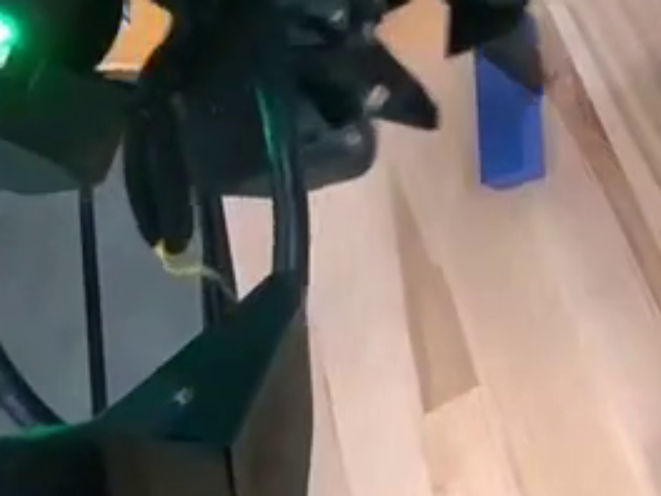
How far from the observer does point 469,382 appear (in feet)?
1.11

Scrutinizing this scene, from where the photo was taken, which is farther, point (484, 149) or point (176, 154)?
point (484, 149)

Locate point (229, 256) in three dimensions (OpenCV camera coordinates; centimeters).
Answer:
(-5.3, 0.4, 47.0)

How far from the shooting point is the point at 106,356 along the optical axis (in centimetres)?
228.7

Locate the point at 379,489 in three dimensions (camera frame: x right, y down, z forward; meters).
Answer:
(0.023, 0.104, 0.363)

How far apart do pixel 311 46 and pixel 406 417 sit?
7.49 inches

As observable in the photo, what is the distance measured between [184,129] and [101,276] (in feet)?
7.31

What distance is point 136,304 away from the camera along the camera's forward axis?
2.23m

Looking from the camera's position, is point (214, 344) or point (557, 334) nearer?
point (214, 344)

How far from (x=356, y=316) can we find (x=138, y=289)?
1.91 metres

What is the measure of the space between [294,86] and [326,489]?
8.87 inches

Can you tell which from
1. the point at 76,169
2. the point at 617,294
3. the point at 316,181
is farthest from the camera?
the point at 617,294

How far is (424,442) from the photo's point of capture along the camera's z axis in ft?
1.15

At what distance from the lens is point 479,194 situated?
35.1cm

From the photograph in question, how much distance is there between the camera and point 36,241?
107.86 inches

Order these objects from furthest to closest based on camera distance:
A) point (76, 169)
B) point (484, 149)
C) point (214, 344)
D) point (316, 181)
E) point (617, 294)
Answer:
1. point (484, 149)
2. point (617, 294)
3. point (316, 181)
4. point (76, 169)
5. point (214, 344)

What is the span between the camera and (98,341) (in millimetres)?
2325

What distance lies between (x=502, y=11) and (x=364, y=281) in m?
0.18

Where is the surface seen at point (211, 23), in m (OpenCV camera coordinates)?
(-0.033, -0.064, 0.239)

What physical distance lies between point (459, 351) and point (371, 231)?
82 mm

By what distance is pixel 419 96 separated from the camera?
342mm

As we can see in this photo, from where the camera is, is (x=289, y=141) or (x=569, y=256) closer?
(x=289, y=141)

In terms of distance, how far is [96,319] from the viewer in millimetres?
2363
